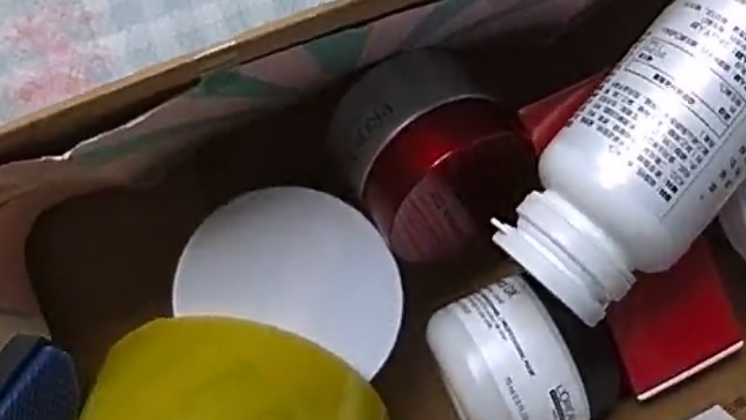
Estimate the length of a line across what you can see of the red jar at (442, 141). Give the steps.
True size ≈ 4.9 cm
Edge pixels: (359, 202), (498, 102)
Size in pixels = √((498 − 359)² + (202 − 102)²) = 171 px
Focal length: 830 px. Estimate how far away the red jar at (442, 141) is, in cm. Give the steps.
Distance = focal length × true size ÷ size in pixels = 830 × 4.9 ÷ 171 = 23.8 cm
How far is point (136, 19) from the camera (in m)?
0.275
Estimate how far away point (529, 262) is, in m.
0.214
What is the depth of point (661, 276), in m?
0.254
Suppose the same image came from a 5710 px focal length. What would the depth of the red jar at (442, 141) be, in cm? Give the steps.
Distance = focal length × true size ÷ size in pixels = 5710 × 4.9 ÷ 171 = 163.6 cm
